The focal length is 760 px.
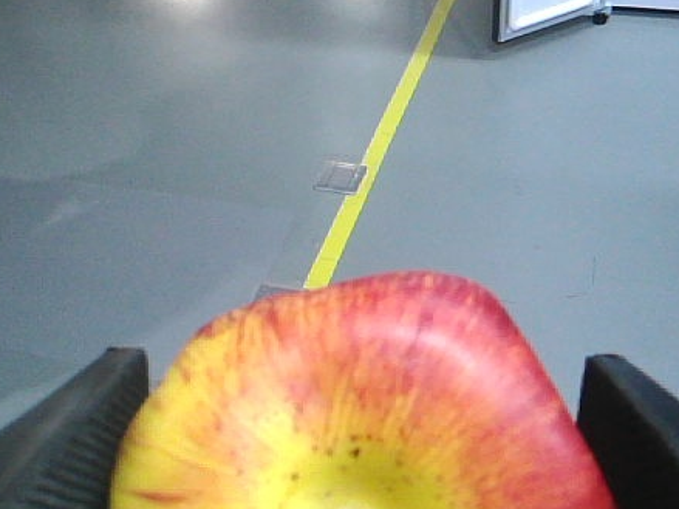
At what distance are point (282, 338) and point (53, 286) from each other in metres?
1.836

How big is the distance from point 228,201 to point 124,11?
47.25 inches

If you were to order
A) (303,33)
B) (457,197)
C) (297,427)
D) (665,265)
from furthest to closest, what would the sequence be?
(303,33) → (457,197) → (665,265) → (297,427)

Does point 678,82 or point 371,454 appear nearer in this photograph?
point 371,454

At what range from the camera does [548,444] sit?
0.329ft

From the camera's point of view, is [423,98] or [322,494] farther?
[423,98]

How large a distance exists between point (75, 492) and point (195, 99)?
2299 millimetres

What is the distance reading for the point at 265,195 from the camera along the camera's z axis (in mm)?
1959

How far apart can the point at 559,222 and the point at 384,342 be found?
174.0 cm

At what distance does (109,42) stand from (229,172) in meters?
0.911

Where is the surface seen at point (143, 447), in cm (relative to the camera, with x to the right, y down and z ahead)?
(-2.5, 2.5, 10.2)

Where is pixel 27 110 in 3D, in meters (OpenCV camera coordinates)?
(-0.954, -0.442, 2.369)

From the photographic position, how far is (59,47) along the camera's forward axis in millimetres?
2628

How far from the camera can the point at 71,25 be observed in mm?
2727

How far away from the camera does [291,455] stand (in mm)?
101

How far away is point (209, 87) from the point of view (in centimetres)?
234.2

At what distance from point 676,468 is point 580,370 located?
1.484 meters

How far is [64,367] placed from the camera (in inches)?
64.88

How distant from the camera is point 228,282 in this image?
69.39 inches

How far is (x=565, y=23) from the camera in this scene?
2.365 m

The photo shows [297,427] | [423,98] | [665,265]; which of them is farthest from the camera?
[423,98]

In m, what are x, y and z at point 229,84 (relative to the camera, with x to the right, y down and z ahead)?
(-0.338, -0.525, 2.343)
